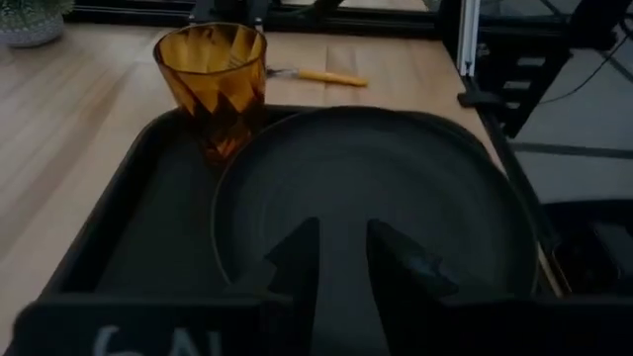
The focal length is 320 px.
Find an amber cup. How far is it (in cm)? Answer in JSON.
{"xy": [214, 80], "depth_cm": 23.7}
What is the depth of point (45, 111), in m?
0.375
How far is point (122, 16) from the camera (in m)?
0.526
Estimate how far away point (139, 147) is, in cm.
31.0
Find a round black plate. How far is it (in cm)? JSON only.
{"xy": [375, 188], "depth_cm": 30.5}
